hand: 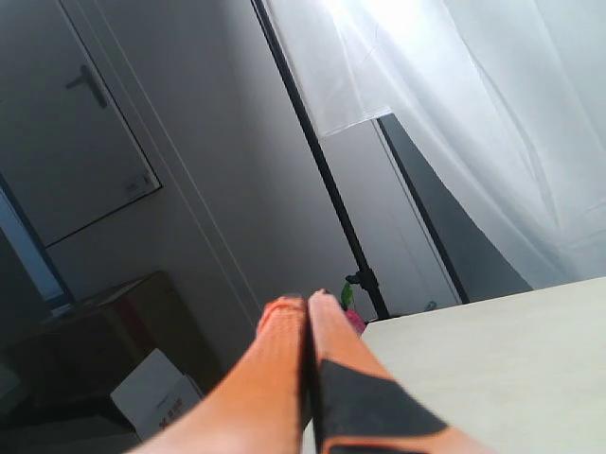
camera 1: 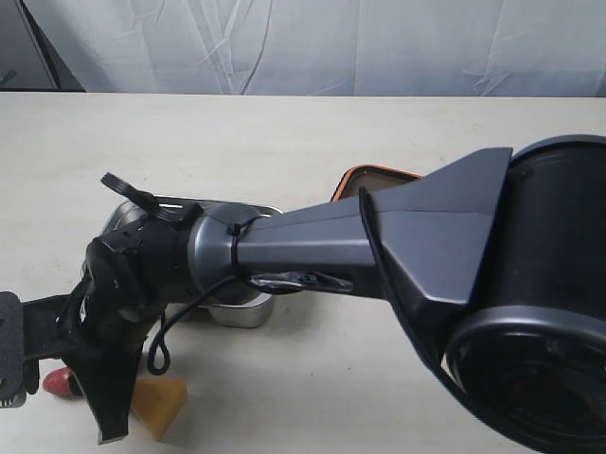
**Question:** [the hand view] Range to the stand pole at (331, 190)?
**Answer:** 84.6cm

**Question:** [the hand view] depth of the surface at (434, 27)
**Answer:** 71.3cm

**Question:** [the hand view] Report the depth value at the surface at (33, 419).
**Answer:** 136.4cm

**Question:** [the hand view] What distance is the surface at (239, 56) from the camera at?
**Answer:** 121.1cm

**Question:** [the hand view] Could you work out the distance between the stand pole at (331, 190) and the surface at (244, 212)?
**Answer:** 55.4cm

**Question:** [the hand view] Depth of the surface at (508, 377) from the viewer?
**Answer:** 52.3cm

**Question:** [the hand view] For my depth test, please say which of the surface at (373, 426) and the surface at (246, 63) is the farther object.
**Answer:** The surface at (246, 63)

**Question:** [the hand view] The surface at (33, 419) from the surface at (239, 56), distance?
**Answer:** 119.1cm

